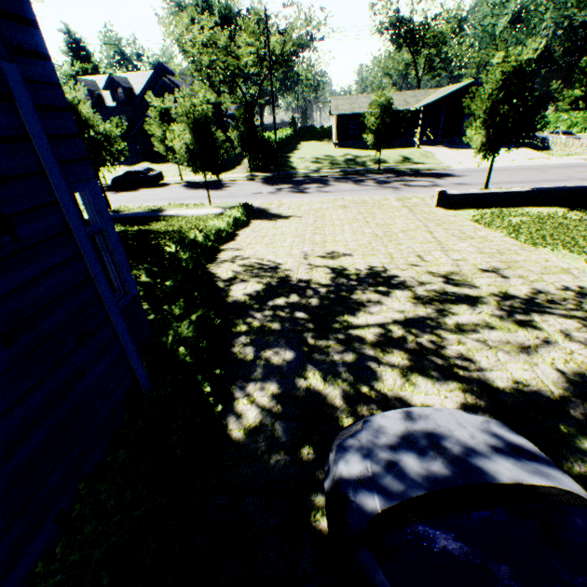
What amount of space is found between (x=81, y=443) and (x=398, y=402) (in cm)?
374

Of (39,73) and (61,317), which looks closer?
(61,317)

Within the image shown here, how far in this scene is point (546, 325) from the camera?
548cm

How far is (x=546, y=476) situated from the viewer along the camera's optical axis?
2.26m

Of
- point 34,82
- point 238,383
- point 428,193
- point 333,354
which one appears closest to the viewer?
point 34,82

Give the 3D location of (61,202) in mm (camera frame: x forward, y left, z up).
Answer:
(2509, 1949, 764)

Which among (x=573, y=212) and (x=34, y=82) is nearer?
(x=34, y=82)

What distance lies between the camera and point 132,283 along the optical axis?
429cm

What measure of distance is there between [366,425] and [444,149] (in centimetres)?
4064

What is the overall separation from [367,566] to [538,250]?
9954mm

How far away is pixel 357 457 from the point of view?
257cm

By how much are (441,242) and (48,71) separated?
10063 mm

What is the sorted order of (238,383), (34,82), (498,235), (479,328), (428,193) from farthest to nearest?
(428,193) → (498,235) → (479,328) → (238,383) → (34,82)

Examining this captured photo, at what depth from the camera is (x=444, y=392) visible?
431cm

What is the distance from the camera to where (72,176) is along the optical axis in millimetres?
3286

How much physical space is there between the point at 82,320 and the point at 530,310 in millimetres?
7360

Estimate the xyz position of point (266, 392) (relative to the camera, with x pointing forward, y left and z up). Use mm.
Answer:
(4511, 405, -1503)

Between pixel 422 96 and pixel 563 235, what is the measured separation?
40986 millimetres

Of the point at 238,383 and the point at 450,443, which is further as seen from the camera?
the point at 238,383

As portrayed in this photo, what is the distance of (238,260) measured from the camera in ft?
30.4

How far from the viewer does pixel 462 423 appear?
9.24ft

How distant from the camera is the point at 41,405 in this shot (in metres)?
2.32

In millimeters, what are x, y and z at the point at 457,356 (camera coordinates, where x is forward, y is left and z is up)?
(4936, -2705, -1041)
